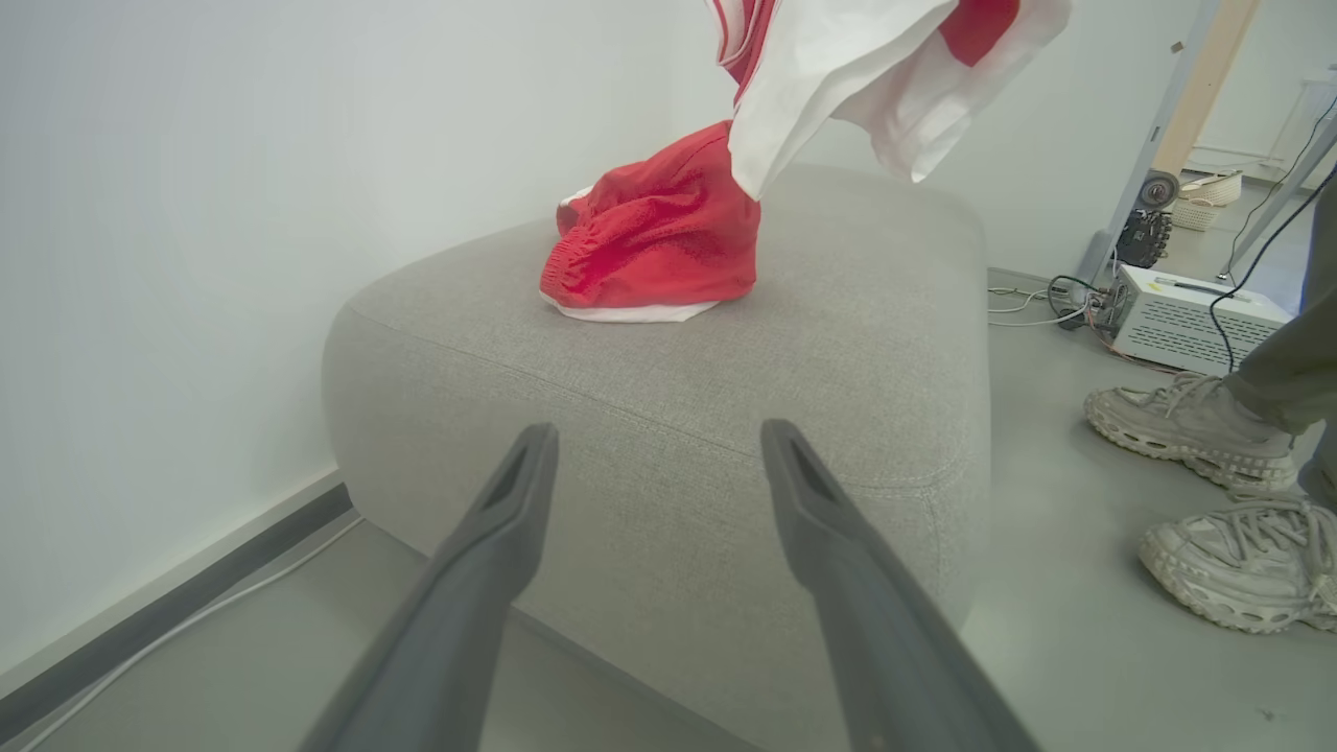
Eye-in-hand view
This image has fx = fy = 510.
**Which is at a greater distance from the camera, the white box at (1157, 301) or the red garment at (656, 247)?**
the white box

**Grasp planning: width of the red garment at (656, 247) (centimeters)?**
10.9 cm

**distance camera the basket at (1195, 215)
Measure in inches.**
80.3 in

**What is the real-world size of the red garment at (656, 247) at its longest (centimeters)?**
15.8 cm

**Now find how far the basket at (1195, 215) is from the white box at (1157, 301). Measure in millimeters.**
1619 mm

